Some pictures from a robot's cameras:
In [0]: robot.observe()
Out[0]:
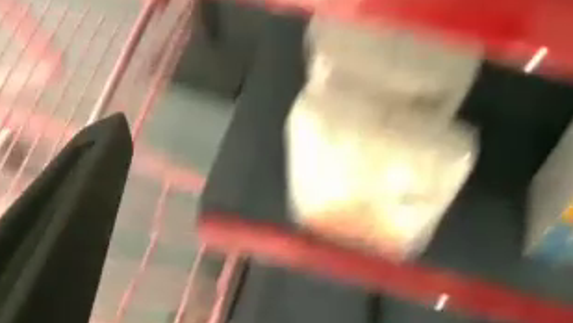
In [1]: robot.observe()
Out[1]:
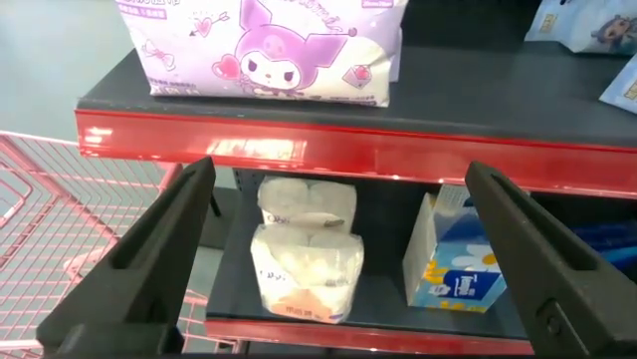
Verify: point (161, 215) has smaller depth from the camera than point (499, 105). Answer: Yes
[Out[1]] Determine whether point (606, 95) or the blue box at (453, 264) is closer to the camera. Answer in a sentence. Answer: I'd say point (606, 95).
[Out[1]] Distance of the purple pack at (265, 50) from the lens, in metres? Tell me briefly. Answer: 0.237 m or so.
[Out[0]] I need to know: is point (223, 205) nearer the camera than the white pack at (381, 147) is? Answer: No
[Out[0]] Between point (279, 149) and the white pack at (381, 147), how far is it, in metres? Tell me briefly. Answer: Straight line: 0.207 m.
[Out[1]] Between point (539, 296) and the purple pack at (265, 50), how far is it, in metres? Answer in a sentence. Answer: It's about 0.221 m.
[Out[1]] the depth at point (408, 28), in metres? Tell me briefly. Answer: Around 0.381 m.
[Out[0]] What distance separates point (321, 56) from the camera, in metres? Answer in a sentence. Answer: I'd estimate 0.592 m.
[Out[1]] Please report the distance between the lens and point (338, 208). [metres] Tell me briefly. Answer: Approximately 0.549 m.
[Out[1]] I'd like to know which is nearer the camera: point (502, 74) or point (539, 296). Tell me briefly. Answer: Point (539, 296), it seems.
